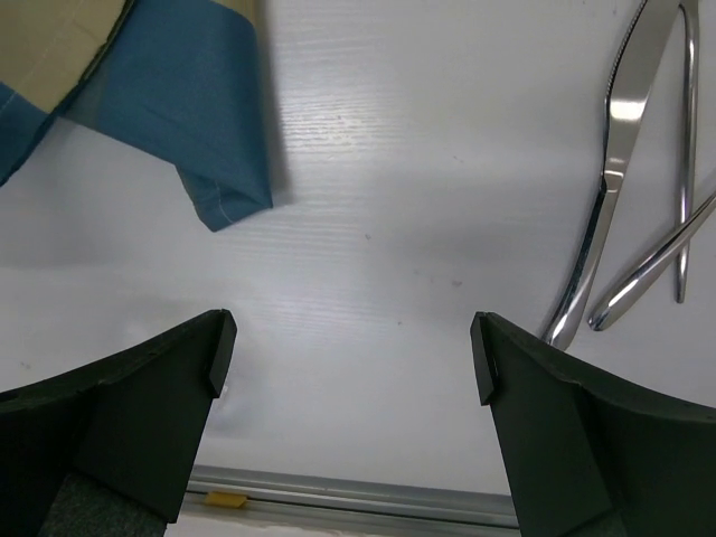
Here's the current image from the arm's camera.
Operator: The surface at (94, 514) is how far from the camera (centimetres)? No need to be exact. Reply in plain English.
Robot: Maybe 8 centimetres.
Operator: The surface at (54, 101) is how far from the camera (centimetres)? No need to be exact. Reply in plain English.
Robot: Looks like 26 centimetres.
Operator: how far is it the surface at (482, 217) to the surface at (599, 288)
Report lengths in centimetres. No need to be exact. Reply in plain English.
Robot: 8 centimetres
